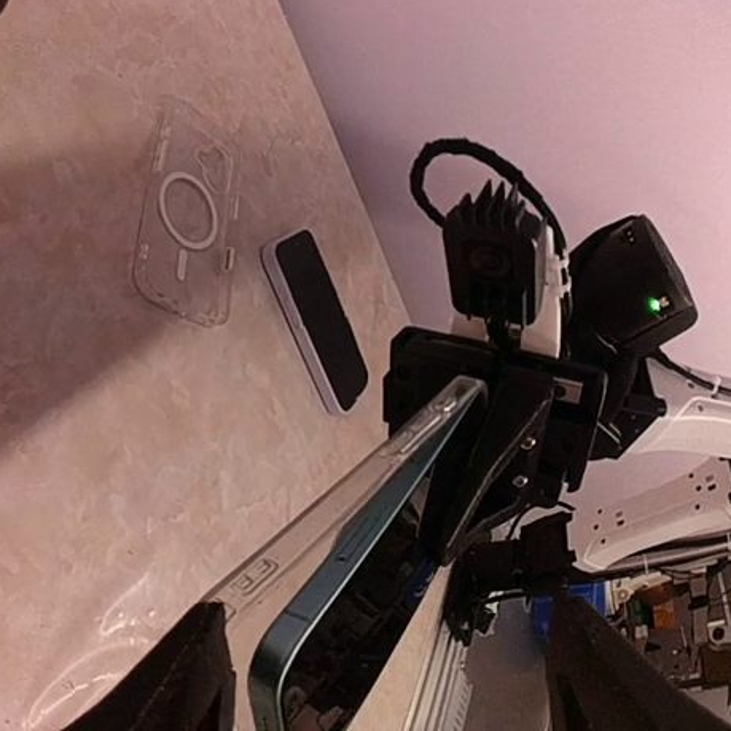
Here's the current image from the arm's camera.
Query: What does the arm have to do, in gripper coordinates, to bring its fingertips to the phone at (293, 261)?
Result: Left 6.9 cm, down 4.2 cm, forward 35.9 cm.
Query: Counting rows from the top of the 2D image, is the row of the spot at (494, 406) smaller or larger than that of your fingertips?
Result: Smaller.
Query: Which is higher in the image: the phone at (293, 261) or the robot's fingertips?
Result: The phone at (293, 261).
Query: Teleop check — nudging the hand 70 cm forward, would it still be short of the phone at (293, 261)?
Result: No.
